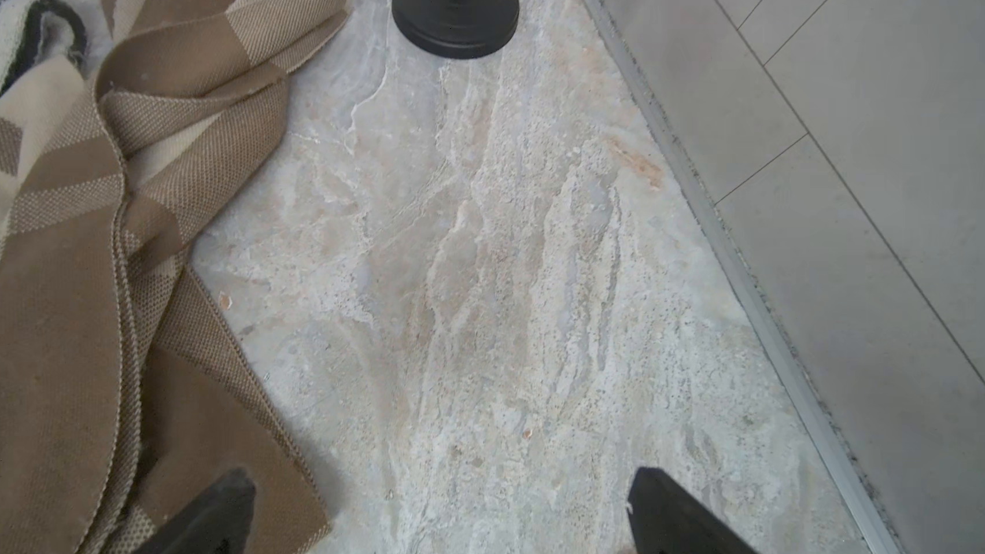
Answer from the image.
Distance, please: fingertips to the black-and-white houndstooth cloth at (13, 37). Answer in cm.
=> 43.3 centimeters
Distance, please: fingertips to the tan scarf. Answer in cm.
=> 21.7 centimeters
